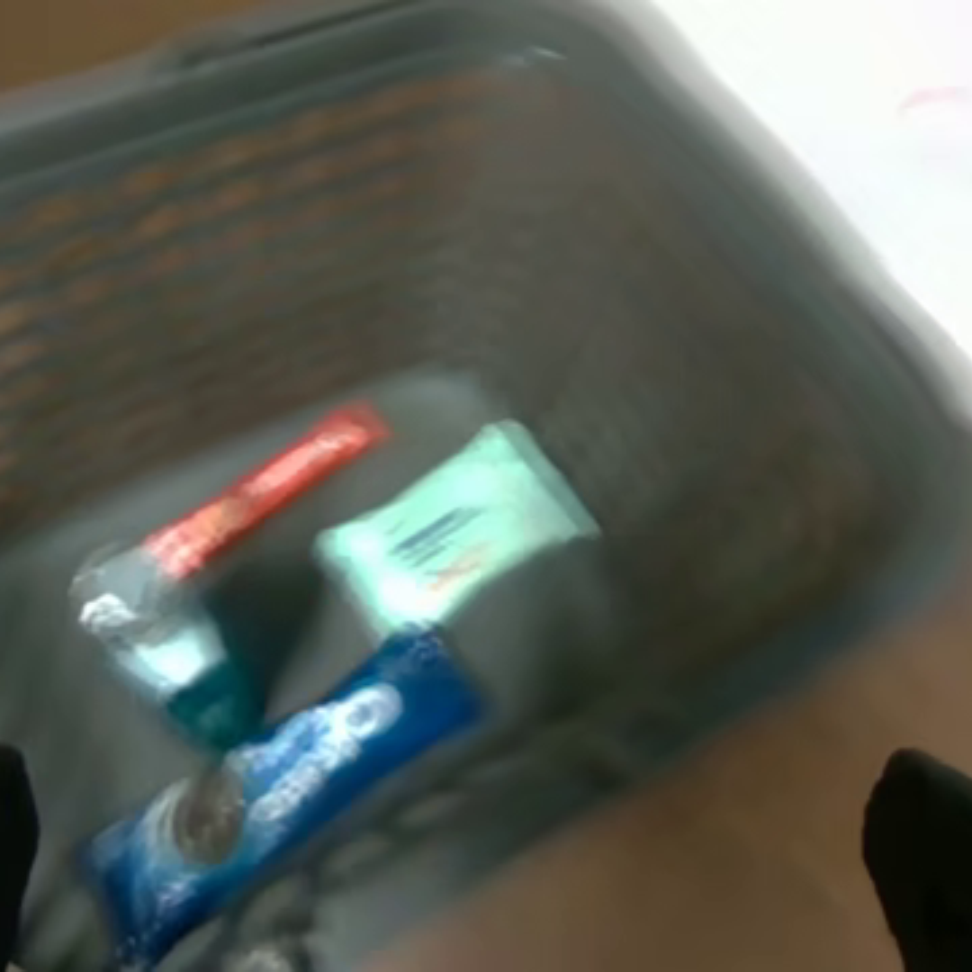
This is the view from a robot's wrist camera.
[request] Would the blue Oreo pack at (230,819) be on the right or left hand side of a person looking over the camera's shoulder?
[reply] Left
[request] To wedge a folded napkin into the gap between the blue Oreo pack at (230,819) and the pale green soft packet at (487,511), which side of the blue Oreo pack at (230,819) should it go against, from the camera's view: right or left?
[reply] Right
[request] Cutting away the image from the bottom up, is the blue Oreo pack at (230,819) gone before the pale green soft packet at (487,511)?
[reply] Yes
